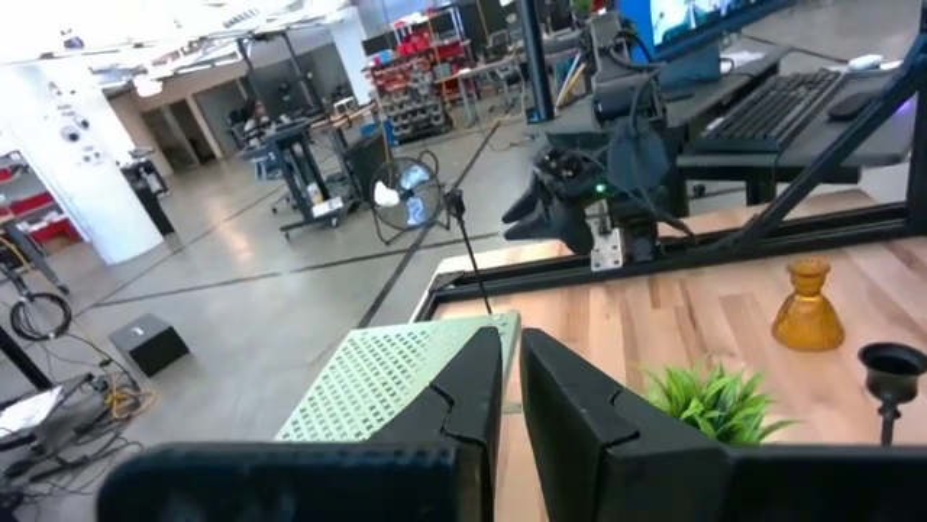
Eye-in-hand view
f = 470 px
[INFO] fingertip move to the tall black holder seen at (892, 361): right 10 in, down 4 in, forward 6 in
